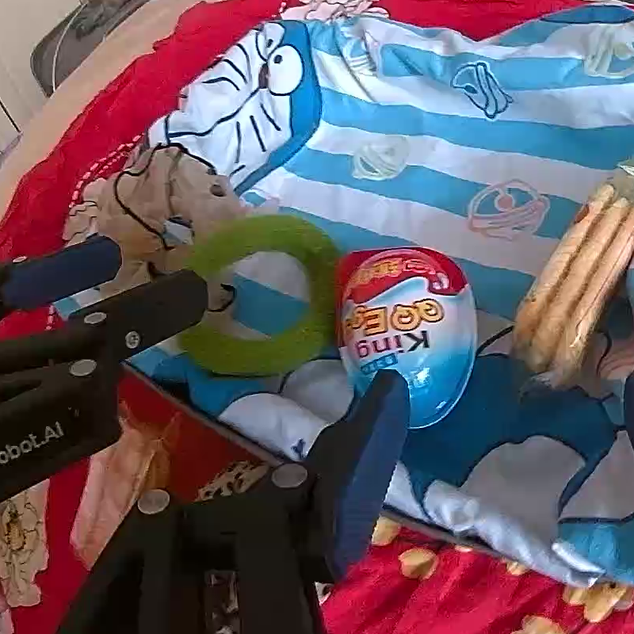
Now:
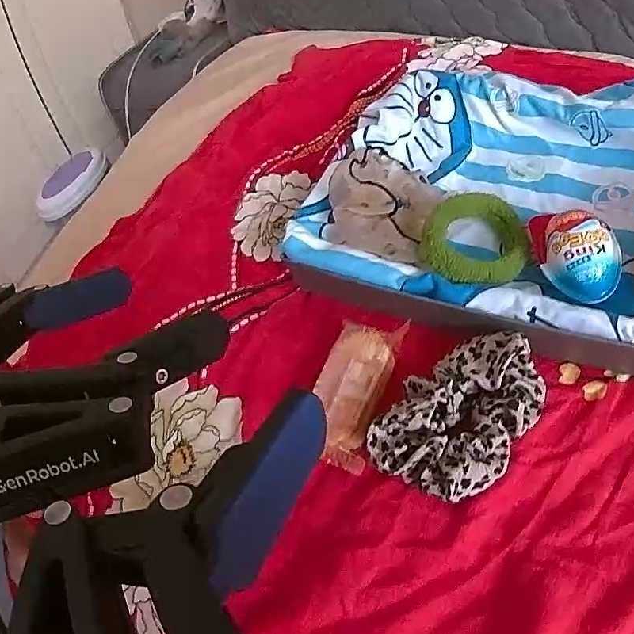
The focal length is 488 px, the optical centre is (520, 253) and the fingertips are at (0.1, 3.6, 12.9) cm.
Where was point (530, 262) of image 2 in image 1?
[332, 338]
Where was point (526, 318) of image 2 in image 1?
[292, 456]
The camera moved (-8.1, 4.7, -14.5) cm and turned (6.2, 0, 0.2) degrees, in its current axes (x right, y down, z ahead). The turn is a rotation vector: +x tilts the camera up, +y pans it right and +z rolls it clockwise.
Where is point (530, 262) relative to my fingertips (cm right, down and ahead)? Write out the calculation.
Same point in image 1: (332, 338)
Lens distortion: significant, but it mostly cancels in the depth
Corrected for the turn = (332, 338) rotated by (-6.2, 0, -0.2) degrees = (328, 394)
Disparity in x = 328 - 530 = -202 px
Pixels from centre = 328 - 520 = -192 px
Depth = (focal length * move right - pixels from centre * move ahead) / disparity = (488 * (-8.1) - (-192) * (-14.5)) / (-202) = (-3952.8 - 2784) / (-202) = -6736.8 / (-202) = 33.4 cm
Right of the camera = (x - centre x) * depth / focal length = (530 - 520) * 33.4 / 488 = 0.7 cm
Down from the camera = (y - centre y) * depth / focal length = (262 - 253) * 33.4 / 488 = 0.6 cm
From the fingertips = (right, down, depth) - fingertips = (0.7, 0.6, 33.4) - (0.1, 3.6, 12.9) = (0.6, -3.0, 20.5) cm
If I closed now, would that point be between the fingertips? no
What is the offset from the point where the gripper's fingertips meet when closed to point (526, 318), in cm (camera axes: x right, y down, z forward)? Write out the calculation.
Same point in image 1: (292, 456)
Lens distortion: too large to triangulate
Estimated depth ≈ 28.0 cm
Right of the camera = (x - centre x) * depth / focal length = (526 - 520) * 28.0 / 488 = 0.3 cm
Down from the camera = (y - centre y) * depth / focal length = (318 - 253) * 28.0 / 488 = 3.7 cm
From the fingertips = (right, down, depth) - fingertips = (0.3, 3.7, 28.0) - (0.1, 3.6, 12.9) = (0.2, 0.1, 15.1) cm
If I closed now, would that point be between the fingertips? no
